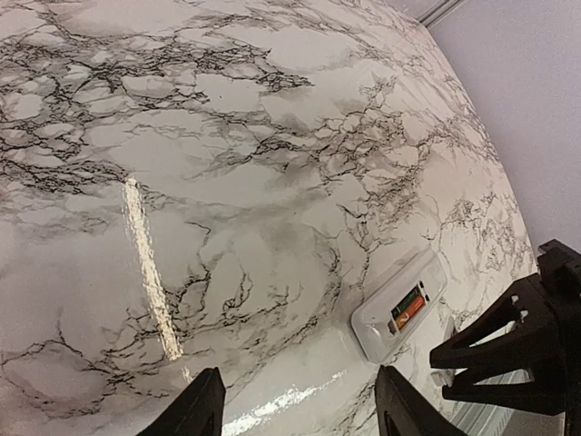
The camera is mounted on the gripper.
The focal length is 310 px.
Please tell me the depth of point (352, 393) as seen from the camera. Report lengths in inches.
8 in
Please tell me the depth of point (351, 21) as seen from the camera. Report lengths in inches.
16 in
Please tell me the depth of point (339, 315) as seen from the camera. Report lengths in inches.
9 in
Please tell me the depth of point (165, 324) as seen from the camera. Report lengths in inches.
6 in
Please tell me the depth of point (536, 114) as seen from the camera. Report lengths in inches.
21 in
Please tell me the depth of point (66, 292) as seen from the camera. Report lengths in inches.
5 in
